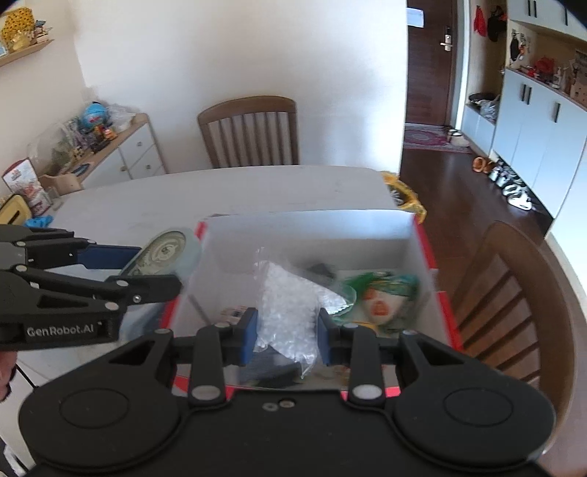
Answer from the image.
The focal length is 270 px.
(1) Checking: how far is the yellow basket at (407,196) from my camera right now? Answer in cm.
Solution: 126.2
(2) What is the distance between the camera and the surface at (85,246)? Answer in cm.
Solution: 15.8
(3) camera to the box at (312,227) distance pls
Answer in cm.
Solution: 35.3
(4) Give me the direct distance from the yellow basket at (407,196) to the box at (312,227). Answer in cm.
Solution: 110.0
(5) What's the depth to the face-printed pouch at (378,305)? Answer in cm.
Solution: 31.1
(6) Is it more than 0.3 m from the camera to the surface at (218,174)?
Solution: Yes
